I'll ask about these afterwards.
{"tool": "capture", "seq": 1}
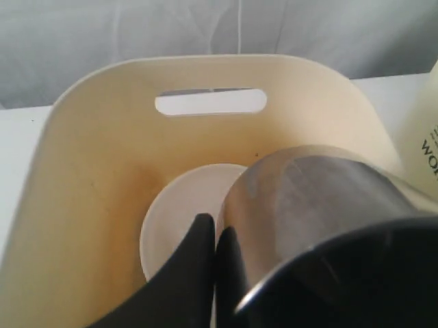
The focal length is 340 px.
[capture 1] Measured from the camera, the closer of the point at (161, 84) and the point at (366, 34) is the point at (161, 84).
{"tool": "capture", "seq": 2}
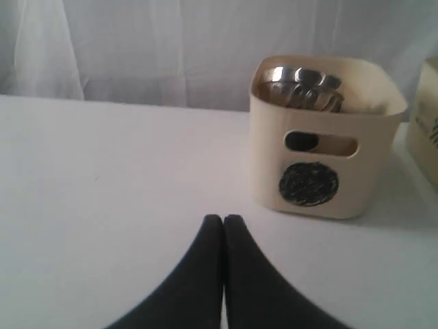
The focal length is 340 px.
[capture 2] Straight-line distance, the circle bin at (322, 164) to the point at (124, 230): 23.9 cm.
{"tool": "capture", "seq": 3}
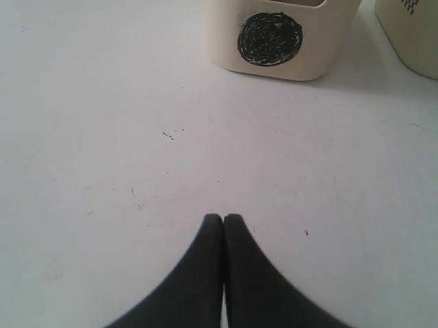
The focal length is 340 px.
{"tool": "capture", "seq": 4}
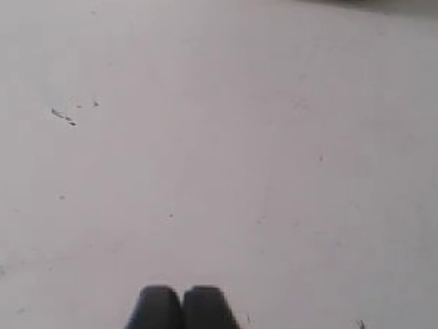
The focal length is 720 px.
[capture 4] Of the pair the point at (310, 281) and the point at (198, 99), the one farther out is the point at (198, 99).
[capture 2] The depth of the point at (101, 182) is 48.6 cm.
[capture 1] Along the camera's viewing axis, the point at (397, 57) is 48.3 cm out.
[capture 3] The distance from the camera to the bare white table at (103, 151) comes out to 28.8 cm.
